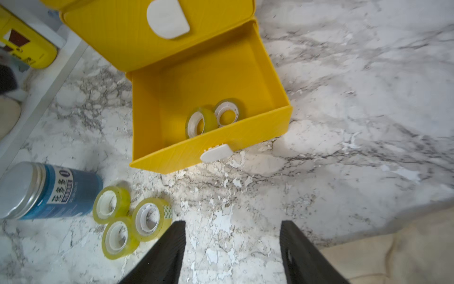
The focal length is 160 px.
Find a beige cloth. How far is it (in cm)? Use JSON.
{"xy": [410, 256], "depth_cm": 14.0}
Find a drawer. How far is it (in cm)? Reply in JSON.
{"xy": [224, 68], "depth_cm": 26.6}
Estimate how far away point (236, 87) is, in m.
0.249
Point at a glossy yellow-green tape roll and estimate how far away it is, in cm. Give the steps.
Pixel: (112, 201)
Edges: (93, 204), (129, 204)
Size in the image = 129 - 93 = 36 px
Real size ≈ 5.2 cm
Distance from the camera = focal length * real size / size in the image = 160 * 5.2 / 36 = 23.1 cm
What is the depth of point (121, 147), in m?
0.274
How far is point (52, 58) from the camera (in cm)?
40.0
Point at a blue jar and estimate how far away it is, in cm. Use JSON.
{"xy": [43, 190], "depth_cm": 19.0}
